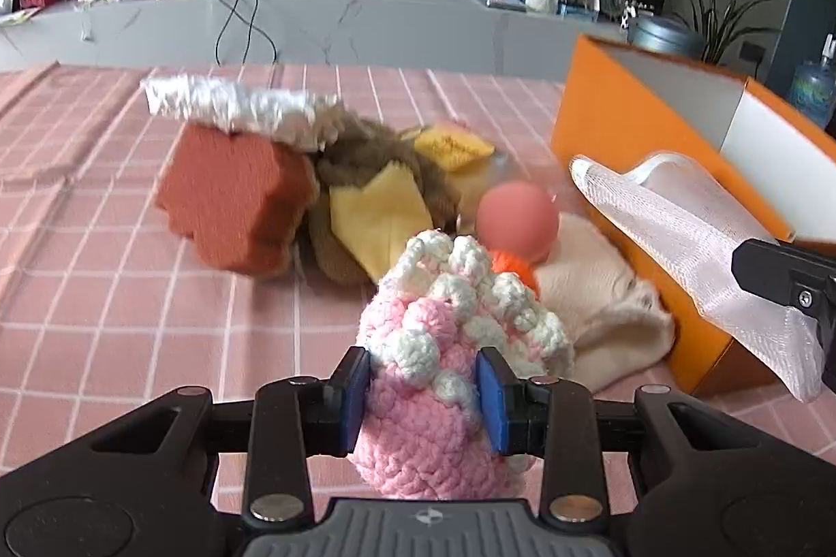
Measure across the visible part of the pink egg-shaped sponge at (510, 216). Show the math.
Real size ~ 5.0 cm
Opposite edges: (478, 206), (557, 231)
Apparent size = sqrt((557 - 478)**2 + (231 - 206)**2) = 83 px
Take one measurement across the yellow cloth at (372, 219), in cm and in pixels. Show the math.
Real size ~ 5.3 cm
Opposite edges: (343, 244), (415, 182)
Apparent size = sqrt((415 - 343)**2 + (244 - 182)**2) = 95 px
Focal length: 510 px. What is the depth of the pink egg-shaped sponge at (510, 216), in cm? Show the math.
Depth = focal length * real size / apparent size = 510 * 5.0 / 83 = 30.7 cm
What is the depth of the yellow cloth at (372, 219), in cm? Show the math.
Depth = focal length * real size / apparent size = 510 * 5.3 / 95 = 28.5 cm
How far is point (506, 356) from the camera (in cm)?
14.8
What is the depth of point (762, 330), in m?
0.154
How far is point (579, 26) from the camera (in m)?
1.523
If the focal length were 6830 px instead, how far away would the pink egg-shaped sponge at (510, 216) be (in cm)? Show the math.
Depth = focal length * real size / apparent size = 6830 * 5.0 / 83 = 411.4 cm
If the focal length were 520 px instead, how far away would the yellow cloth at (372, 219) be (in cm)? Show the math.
Depth = focal length * real size / apparent size = 520 * 5.3 / 95 = 29.0 cm
